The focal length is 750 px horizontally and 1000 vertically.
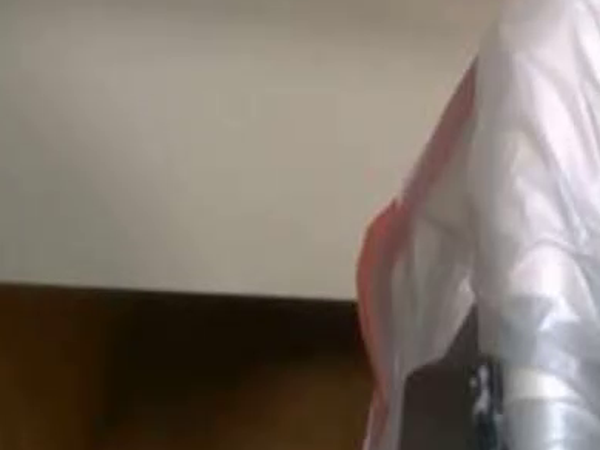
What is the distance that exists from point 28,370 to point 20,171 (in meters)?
0.17

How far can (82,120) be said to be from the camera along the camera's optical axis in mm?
350

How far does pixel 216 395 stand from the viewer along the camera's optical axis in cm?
64.3

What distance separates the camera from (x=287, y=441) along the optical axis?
1.994 ft

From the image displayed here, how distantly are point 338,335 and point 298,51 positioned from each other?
14.99 inches

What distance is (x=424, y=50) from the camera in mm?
313

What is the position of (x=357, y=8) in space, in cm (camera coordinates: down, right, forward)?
(-6.6, 2.4, 31.0)

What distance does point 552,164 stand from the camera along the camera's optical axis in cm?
11.7

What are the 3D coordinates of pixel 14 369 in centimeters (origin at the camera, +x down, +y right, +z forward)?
(6.5, -16.4, 48.3)

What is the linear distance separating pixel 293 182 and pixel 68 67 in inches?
3.87

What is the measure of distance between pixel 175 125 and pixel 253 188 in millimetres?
39

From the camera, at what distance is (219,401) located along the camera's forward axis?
0.64m

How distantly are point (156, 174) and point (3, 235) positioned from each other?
0.08m

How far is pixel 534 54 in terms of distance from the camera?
4.93 inches

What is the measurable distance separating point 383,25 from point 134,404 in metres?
0.41

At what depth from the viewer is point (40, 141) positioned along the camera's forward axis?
1.172 feet

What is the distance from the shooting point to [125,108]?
0.34 meters

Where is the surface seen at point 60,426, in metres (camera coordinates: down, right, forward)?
(0.104, -0.159, 0.550)
